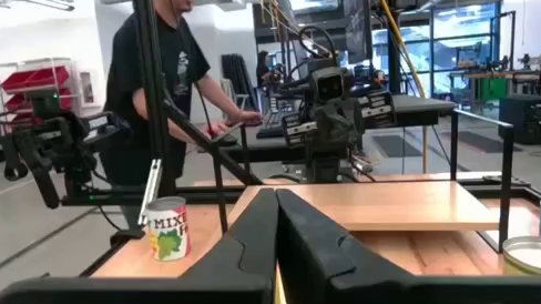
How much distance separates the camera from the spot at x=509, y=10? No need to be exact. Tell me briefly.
The spot at x=509, y=10 sits 519 cm from the camera.
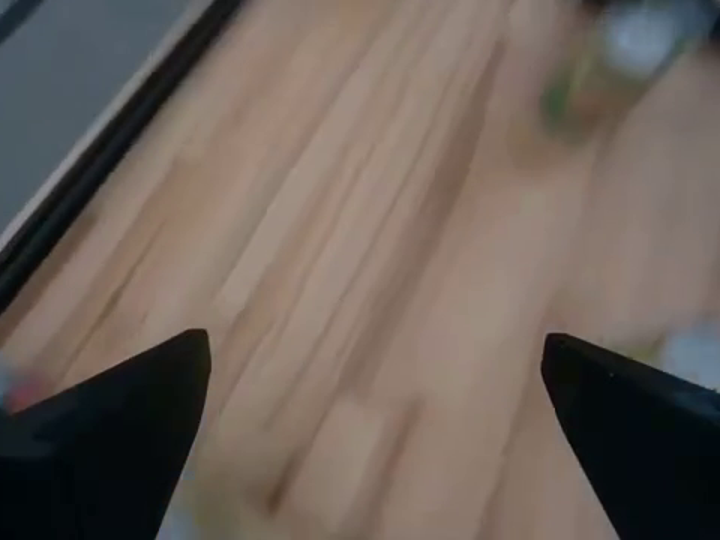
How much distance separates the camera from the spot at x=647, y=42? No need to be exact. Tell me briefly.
The spot at x=647, y=42 sits 41 cm from the camera.
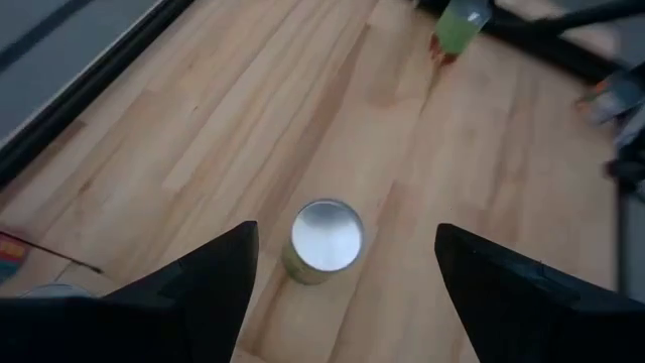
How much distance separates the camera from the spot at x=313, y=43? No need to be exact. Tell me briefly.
The spot at x=313, y=43 sits 51 cm from the camera.
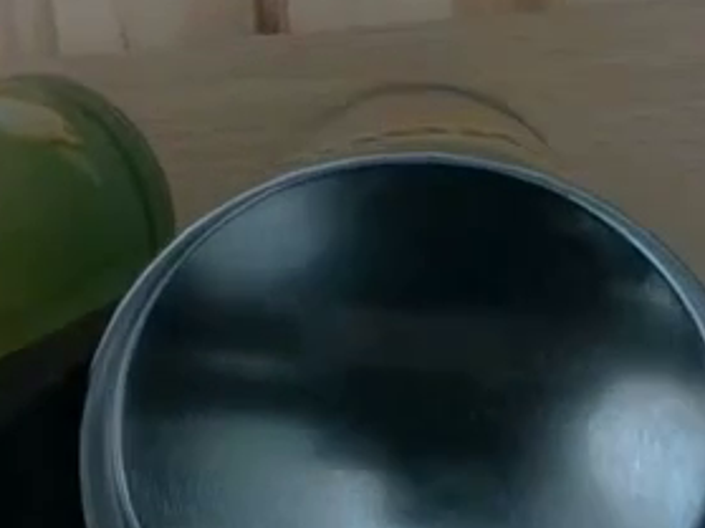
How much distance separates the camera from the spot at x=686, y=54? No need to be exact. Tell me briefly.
The spot at x=686, y=54 sits 16 cm from the camera.
